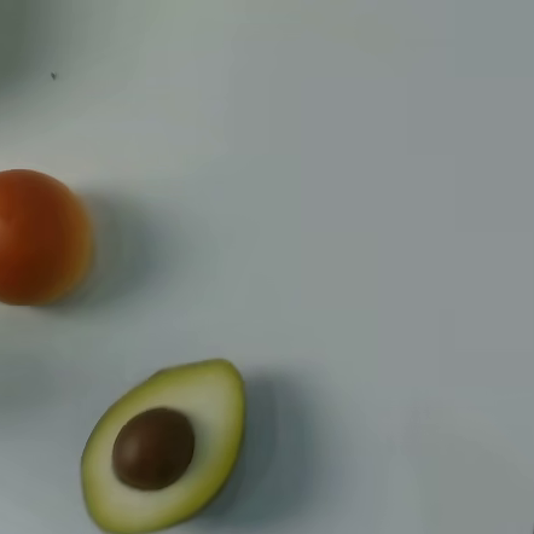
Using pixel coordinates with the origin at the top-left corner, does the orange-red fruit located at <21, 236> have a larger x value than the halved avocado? no
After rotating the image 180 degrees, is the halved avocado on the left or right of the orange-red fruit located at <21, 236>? left
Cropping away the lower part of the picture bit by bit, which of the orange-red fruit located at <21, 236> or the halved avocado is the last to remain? the orange-red fruit
